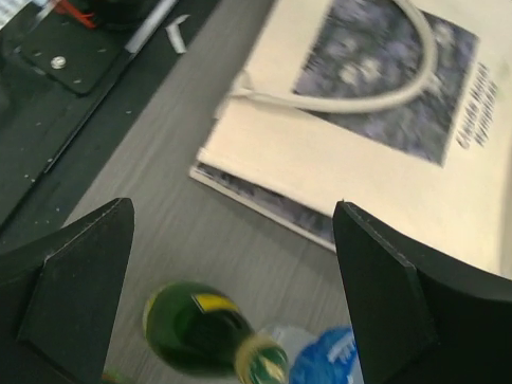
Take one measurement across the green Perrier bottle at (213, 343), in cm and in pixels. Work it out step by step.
Real size ≈ 5.6 cm
Edge pixels: (186, 373), (241, 314)
Apparent size = √((241 - 186)² + (373 - 314)²) = 81 px
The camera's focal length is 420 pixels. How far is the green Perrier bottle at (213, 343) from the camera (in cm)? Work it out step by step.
Depth = focal length × real size / apparent size = 420 × 5.6 / 81 = 29.0 cm
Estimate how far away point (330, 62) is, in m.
0.443
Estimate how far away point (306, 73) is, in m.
0.438
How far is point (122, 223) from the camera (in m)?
0.136
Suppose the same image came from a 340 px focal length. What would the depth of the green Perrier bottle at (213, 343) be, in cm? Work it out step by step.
Depth = focal length × real size / apparent size = 340 × 5.6 / 81 = 23.5 cm
